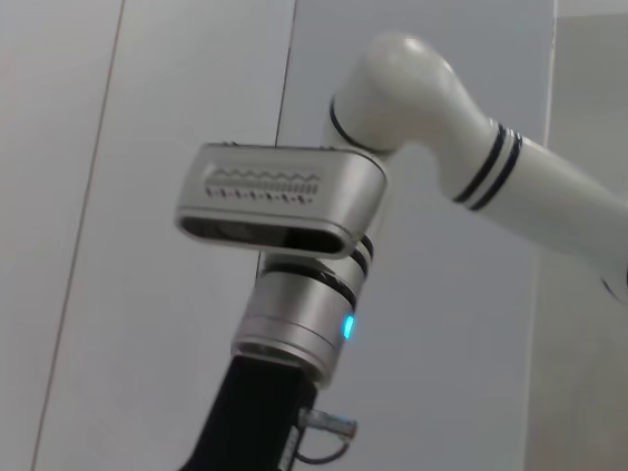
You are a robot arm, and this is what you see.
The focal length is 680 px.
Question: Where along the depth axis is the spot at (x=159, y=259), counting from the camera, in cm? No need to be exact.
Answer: 78 centimeters.

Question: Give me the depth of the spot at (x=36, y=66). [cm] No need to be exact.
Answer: 58 centimeters.

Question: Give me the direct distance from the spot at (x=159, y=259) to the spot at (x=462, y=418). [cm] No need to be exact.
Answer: 46 centimeters.

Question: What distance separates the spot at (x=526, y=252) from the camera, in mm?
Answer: 937 millimeters.

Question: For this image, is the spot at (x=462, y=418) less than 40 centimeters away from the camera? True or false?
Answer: False.

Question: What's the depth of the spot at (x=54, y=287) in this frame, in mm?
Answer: 621 millimeters.

